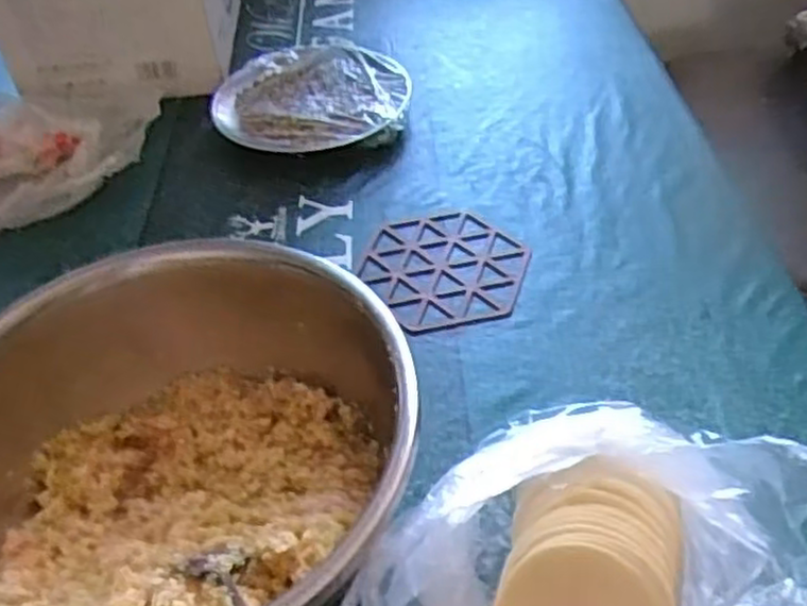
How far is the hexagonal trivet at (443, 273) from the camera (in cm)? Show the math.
Edges: (362, 280), (529, 251)
Actual size ≈ 13.1 cm
Apparent size = √((529 - 362)² + (280 - 251)²) = 169 px
Focal length ≈ 780 px
Depth = focal length · actual size / apparent size = 780 · 13.1 / 169 = 60.5 cm
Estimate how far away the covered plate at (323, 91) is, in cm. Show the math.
Edges: (210, 107), (412, 90)
Actual size ≈ 20.3 cm
Apparent size = √((412 - 210)² + (107 - 90)²) = 203 px
Depth = focal length · actual size / apparent size = 780 · 20.3 / 203 = 78.0 cm
